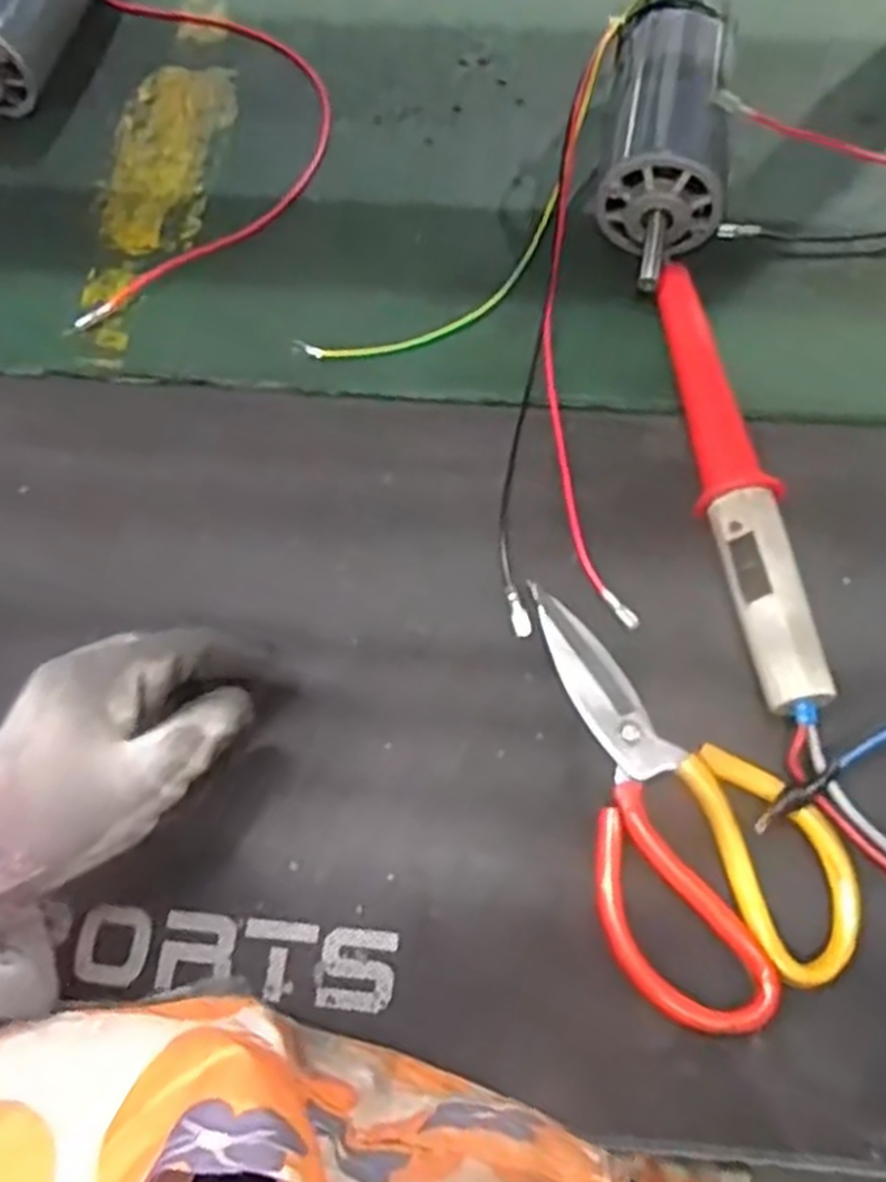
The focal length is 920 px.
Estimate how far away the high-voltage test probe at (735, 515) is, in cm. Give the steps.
Edges: (662, 268), (822, 704)
Real span ≈ 23.0 cm
Span in pixels = √((822 - 662)² + (704 - 268)²) = 464 px
Distance from the camera = focal length × real span / span in pixels = 920 × 23.0 / 464 = 45.6 cm
